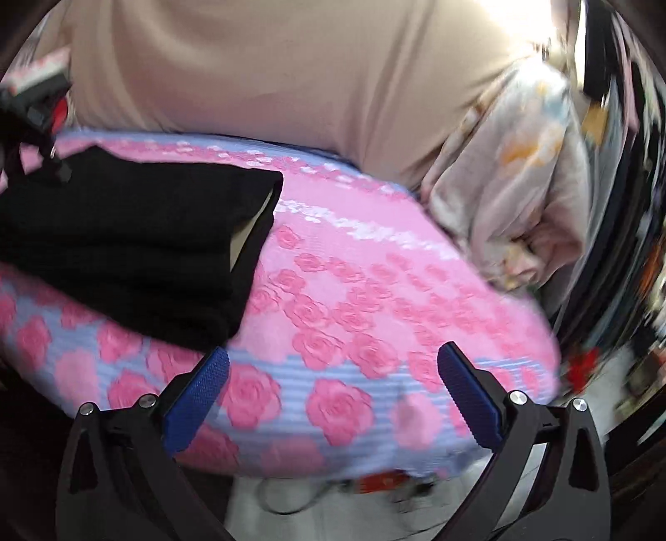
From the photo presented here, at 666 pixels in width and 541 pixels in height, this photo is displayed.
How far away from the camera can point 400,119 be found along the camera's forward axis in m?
0.432

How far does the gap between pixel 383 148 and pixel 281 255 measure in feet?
1.282

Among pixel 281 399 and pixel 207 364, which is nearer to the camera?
pixel 207 364

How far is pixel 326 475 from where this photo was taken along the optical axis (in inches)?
3.56

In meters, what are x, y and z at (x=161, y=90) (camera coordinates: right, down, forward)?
(-0.344, -0.364, 0.340)

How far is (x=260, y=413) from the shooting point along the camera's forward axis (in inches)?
4.19

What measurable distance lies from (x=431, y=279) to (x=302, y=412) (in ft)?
0.648

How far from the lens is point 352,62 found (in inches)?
14.07

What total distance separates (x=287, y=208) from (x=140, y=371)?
22.5 centimetres

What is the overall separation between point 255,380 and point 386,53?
528 millimetres

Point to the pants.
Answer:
(137, 250)

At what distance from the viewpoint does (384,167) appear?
51.0cm

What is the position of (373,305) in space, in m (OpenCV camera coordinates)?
(0.033, 0.026, 0.198)

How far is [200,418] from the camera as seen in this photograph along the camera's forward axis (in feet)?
0.249

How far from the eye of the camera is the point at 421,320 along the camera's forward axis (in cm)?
20.1

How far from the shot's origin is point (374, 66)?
364 mm

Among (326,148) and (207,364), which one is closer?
(207,364)

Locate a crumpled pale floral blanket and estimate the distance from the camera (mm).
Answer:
(520, 175), 332 mm
